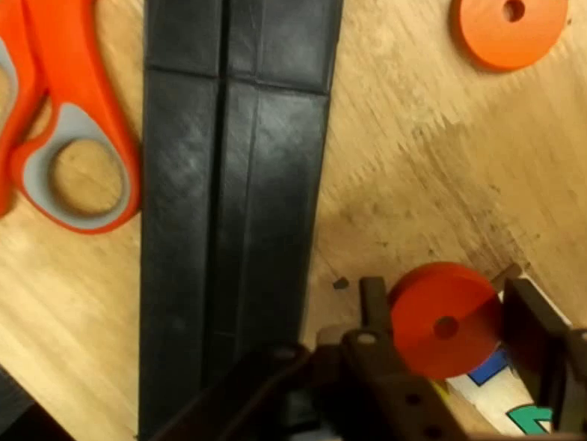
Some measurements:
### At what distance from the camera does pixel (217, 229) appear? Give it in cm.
21.1 centimeters

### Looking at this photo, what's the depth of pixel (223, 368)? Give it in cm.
22.7 centimeters

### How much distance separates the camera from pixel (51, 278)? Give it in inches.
9.5 inches

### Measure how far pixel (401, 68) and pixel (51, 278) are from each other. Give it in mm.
166 millimeters

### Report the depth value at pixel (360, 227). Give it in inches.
8.5 inches

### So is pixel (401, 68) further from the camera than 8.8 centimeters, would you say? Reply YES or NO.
YES

